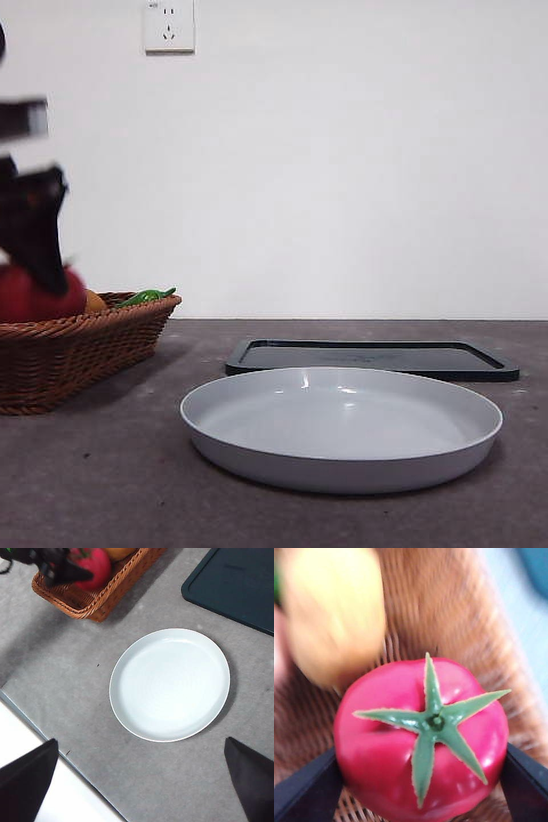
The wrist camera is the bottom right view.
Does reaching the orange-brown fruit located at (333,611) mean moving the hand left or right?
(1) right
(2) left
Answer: (2)
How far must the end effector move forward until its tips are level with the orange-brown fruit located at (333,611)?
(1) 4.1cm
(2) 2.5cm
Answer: (1)
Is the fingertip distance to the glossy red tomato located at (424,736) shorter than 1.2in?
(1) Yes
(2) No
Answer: (1)
